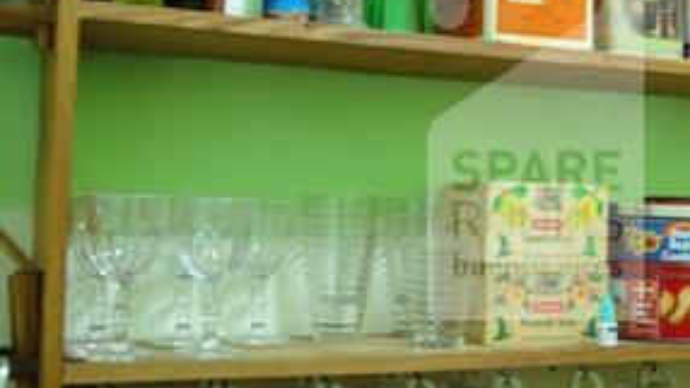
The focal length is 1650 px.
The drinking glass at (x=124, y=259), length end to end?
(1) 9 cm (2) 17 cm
(2) 17 cm

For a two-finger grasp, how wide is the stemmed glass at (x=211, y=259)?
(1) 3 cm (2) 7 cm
(2) 7 cm

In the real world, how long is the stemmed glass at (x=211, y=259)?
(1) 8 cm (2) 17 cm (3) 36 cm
(2) 17 cm

